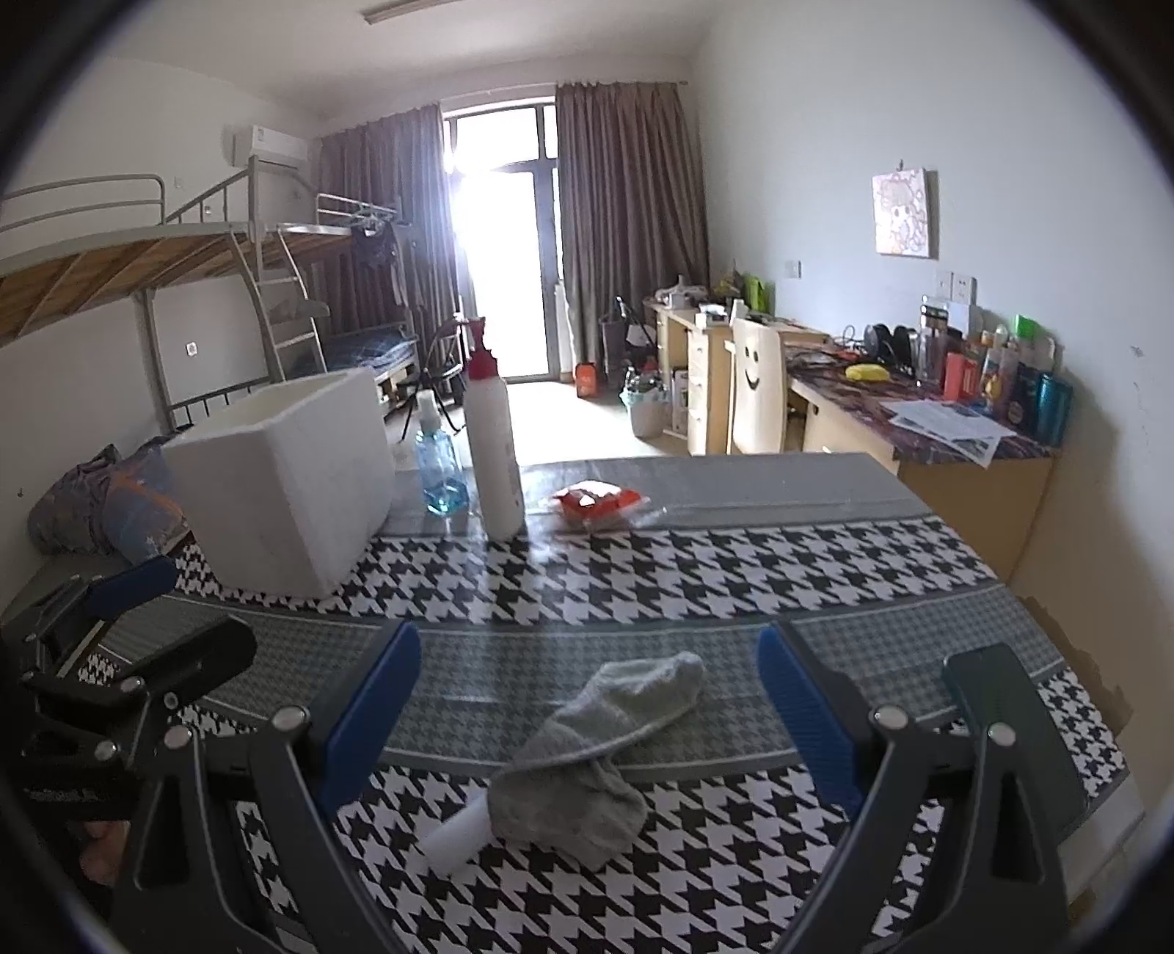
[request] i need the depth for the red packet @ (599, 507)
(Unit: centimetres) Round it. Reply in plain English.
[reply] The z-distance from the camera to the red packet @ (599, 507) is 39 cm.
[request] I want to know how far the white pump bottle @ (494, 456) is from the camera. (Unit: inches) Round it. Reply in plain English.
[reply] Looking through the camera, the white pump bottle @ (494, 456) is about 14 in away.
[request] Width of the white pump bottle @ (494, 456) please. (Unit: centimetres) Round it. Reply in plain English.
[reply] The real-world width of the white pump bottle @ (494, 456) is close to 4 cm.
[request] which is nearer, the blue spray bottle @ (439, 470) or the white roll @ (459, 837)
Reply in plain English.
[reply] Of the blue spray bottle @ (439, 470) and the white roll @ (459, 837), the camera is closer to the white roll.
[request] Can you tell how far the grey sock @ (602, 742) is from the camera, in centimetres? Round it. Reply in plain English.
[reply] In camera coordinates, the grey sock @ (602, 742) has a depth of 19 cm.
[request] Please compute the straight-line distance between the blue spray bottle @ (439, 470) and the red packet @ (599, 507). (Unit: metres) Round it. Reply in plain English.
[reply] The blue spray bottle @ (439, 470) and the red packet @ (599, 507) are 0.16 m apart.
